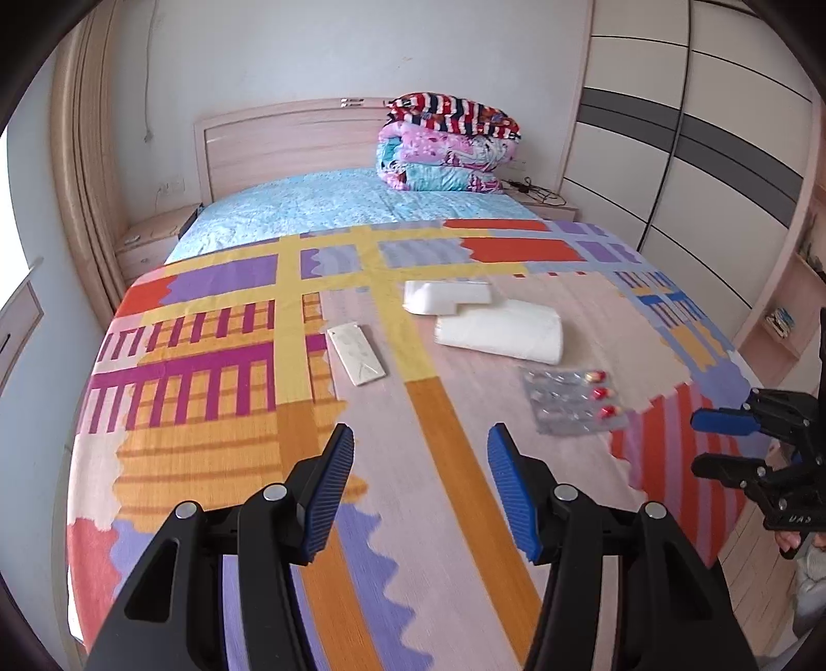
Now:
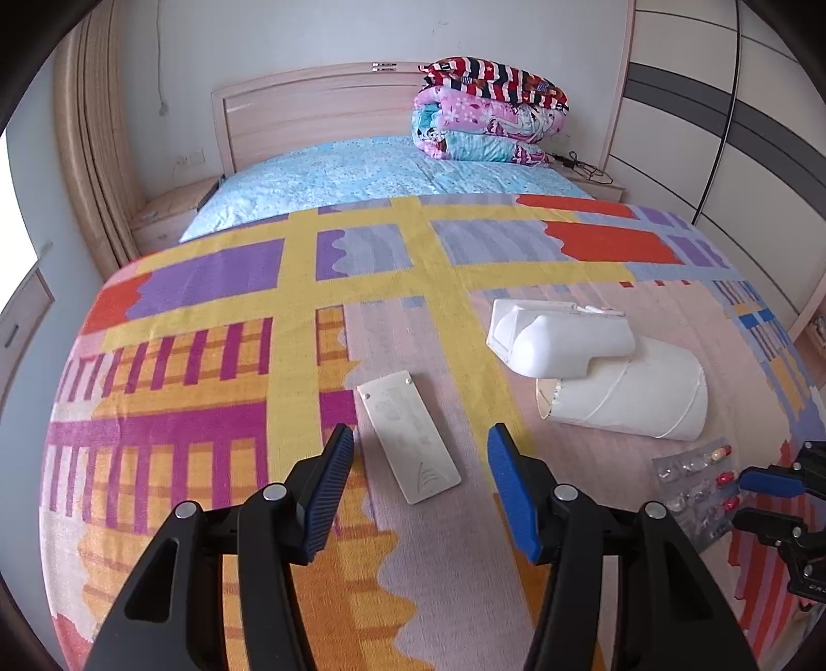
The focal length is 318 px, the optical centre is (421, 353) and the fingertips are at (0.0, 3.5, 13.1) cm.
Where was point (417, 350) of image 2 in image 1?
[362, 313]
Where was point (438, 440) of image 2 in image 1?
[372, 354]
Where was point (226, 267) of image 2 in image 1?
[238, 272]
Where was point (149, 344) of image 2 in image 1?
[185, 318]
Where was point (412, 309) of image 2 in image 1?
[361, 293]
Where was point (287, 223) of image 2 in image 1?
[278, 244]
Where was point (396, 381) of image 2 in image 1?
[349, 326]
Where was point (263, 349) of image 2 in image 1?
[269, 316]
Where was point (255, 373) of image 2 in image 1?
[265, 328]
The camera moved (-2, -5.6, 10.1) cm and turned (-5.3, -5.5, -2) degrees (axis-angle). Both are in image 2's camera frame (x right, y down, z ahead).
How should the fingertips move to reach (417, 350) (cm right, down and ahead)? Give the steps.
Same point in image 1: (362, 313)
Lens distortion: small
Without the rotation = (362, 313) rotated by (5.3, 5.5, 2) degrees = (394, 282)
Parallax in y = 282 − 350 = -68 px
Pixels from centre = 282 − 353 = -71 px
Depth = (focal length × move down − pixels from centre × move ahead) / parallax = (318 × (-5.6) − (-71) × 10.1) / (-68) = (-1780.8 − (-717.1)) / (-68) = -1063.7 / (-68) = 15.6 cm
Right of the camera = (x − centre x) × depth / focal length = (417 − 421) × 15.6 / 318 = -0.2 cm
Down from the camera = (y − centre y) × depth / focal length = (350 − 353) × 15.6 / 318 = -0.1 cm
Offset = (right, down, depth) − fingertips = (-0.2, -0.1, 15.6) − (0.0, 3.5, 13.1) = (-0.2, -3.6, 2.5) cm
Is that point where the fingertips would close? no
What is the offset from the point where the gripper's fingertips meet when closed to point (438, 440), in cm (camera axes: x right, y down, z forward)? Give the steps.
Same point in image 1: (372, 354)
Lens distortion: small
Without the rotation = (372, 354) rotated by (5.3, 5.5, 2) degrees = (403, 323)
Parallax in y = 323 − 440 = -117 px
Pixels from centre = 323 − 353 = -30 px
Depth = (focal length × move down − pixels from centre × move ahead) / parallax = (318 × (-5.6) − (-30) × 10.1) / (-117) = (-1780.8 − (-303)) / (-117) = -1477.8 / (-117) = 12.6 cm
Right of the camera = (x − centre x) × depth / focal length = (438 − 421) × 12.6 / 318 = 0.7 cm
Down from the camera = (y − centre y) × depth / focal length = (440 − 353) × 12.6 / 318 = 3.4 cm
Offset = (right, down, depth) − fingertips = (0.7, 3.4, 12.6) − (0.0, 3.5, 13.1) = (0.7, -0.1, -0.5) cm
Is that point where the fingertips would close? yes
